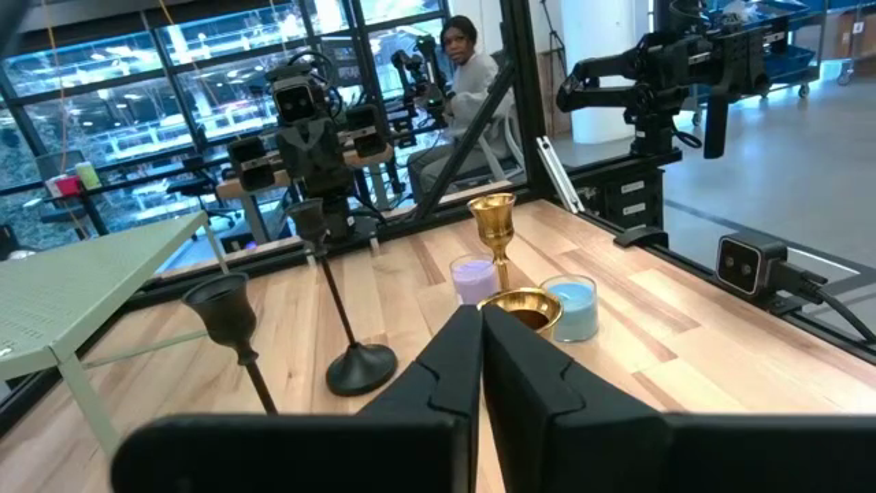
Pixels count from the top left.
[request] Tell me how far the end effector's fingertips are from the matte black candle stick holder located at column 363, row 367. (Unit: millimeters) Return JSON.
[reply] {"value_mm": 320}
[request] What side-to-side motion aligns the claw with the blue candle located at column 576, row 327 in millimeters? Return JSON. Positive means right.
[reply] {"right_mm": 109}
[request] Are the gripper and the gold holder located at column 490, row 207 aligned to within 16mm? Return JSON.
[reply] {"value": false}
[request] How far does the arm still need to advance before the fingertips are even with the gold holder located at column 490, row 207 in millimeters? Return JSON.
[reply] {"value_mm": 183}
